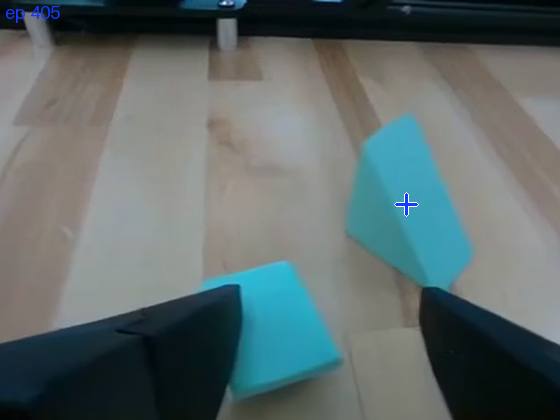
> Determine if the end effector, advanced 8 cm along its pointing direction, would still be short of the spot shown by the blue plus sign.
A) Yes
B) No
B
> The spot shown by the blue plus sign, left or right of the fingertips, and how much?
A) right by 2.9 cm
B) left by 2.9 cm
A
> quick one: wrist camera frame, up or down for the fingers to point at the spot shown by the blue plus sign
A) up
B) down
A
